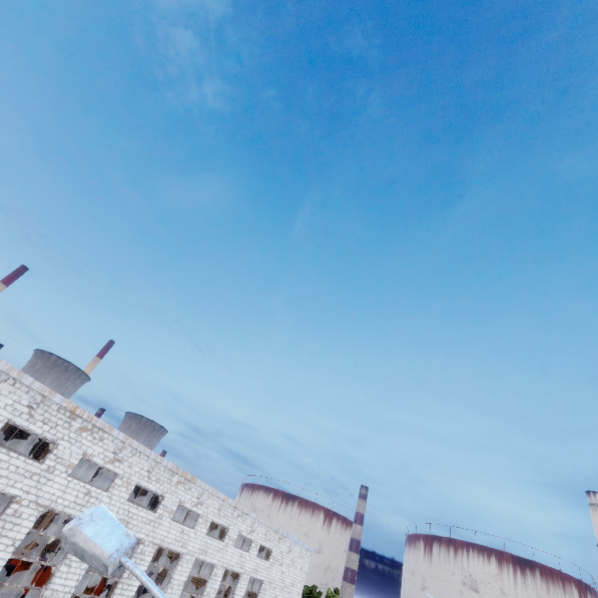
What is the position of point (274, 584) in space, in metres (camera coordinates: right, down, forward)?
(-2.47, 30.13, 34.42)

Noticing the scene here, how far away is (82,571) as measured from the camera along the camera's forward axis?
728 inches

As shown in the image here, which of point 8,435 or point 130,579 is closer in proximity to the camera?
point 130,579

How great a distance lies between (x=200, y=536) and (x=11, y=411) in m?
17.8

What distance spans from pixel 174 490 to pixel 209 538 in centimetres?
649

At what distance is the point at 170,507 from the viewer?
23.6m

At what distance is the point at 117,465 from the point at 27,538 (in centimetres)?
2182

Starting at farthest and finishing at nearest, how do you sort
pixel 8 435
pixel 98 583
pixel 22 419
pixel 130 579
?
1. pixel 98 583
2. pixel 8 435
3. pixel 130 579
4. pixel 22 419

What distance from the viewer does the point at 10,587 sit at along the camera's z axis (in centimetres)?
2644

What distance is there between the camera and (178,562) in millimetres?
24165

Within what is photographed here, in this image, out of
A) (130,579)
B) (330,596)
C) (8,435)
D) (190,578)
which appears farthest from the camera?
(330,596)

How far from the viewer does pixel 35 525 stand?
1256 inches

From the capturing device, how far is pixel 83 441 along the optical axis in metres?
18.8

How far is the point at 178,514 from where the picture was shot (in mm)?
42063

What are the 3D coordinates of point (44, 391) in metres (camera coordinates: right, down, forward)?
(-13.09, 4.73, 16.98)

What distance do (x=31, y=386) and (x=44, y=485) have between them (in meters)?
5.31

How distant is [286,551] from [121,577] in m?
21.9

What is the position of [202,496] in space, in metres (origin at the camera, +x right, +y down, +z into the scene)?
(-7.69, 15.85, 26.27)

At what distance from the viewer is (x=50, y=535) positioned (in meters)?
17.4

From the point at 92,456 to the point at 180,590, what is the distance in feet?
44.8

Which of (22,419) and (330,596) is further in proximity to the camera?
(330,596)

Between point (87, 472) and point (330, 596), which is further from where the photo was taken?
point (330, 596)

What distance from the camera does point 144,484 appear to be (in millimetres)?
21927
